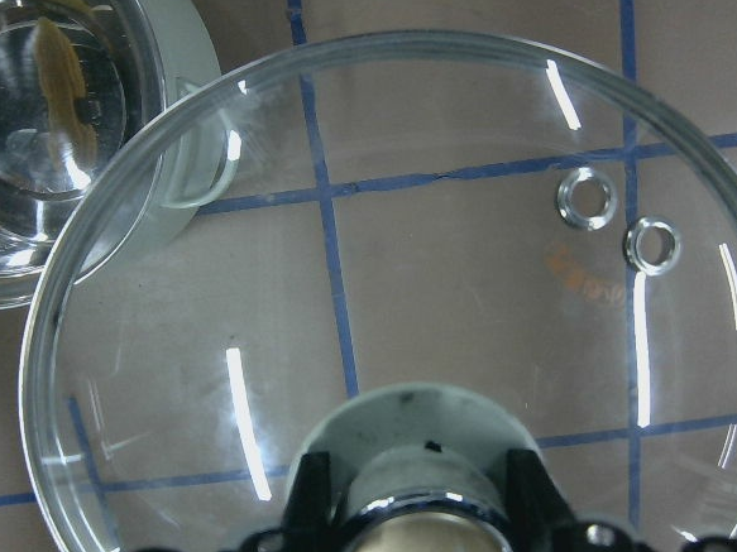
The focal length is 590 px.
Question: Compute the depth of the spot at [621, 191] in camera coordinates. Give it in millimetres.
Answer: 450 mm from the camera.

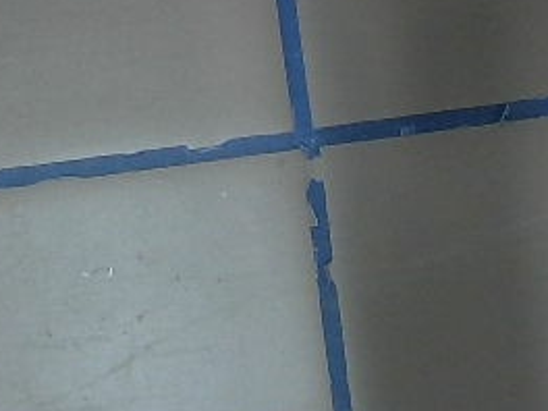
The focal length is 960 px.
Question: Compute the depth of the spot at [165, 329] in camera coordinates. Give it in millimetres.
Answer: 515 mm from the camera.

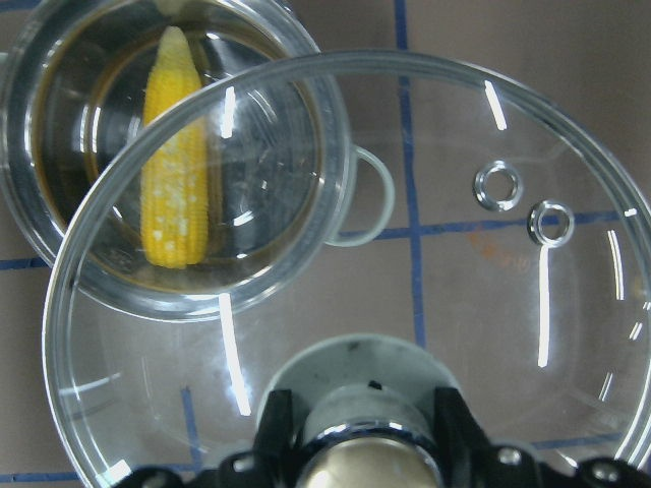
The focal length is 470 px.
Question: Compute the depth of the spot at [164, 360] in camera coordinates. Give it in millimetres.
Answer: 370 mm from the camera.

